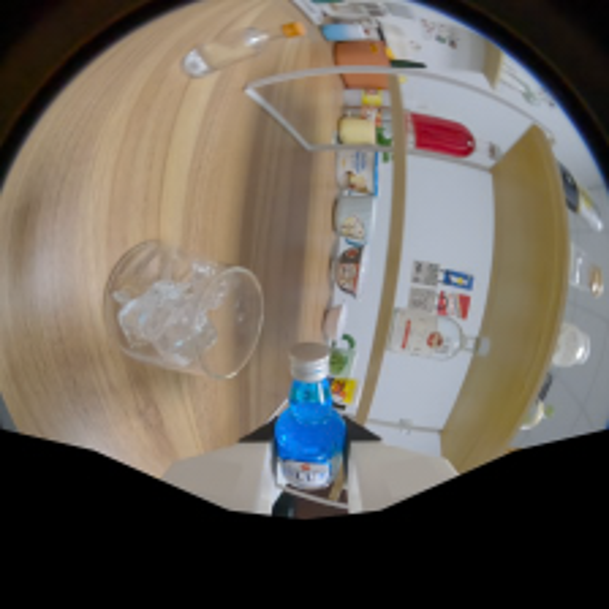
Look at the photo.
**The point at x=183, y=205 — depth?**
15.6 cm.

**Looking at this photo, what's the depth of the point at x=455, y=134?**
12.4 cm.

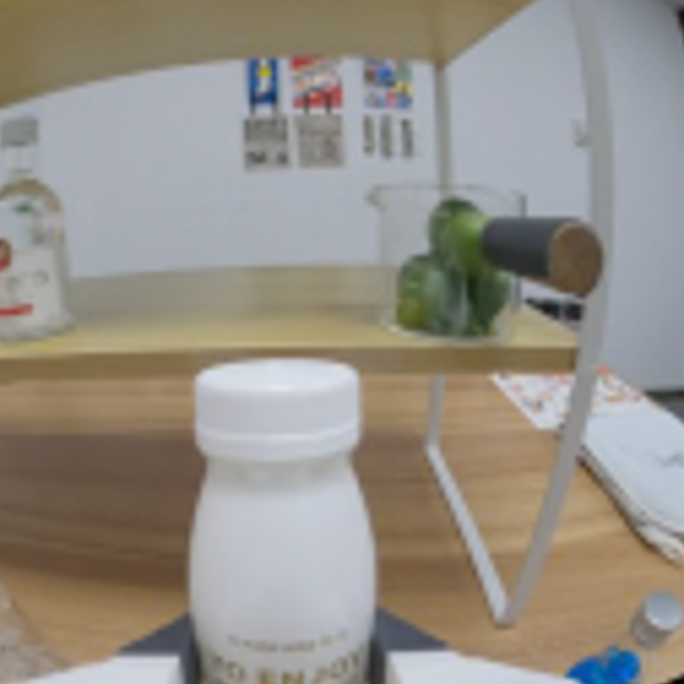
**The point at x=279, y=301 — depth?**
23.2 cm.

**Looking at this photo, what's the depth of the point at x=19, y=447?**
37.6 cm.

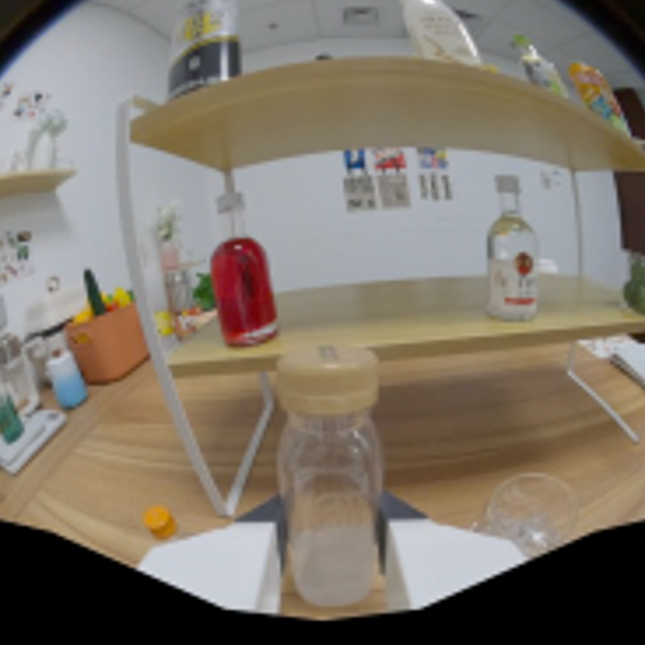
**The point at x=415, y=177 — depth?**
176.9 cm.

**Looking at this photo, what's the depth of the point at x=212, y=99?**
13.5 cm.

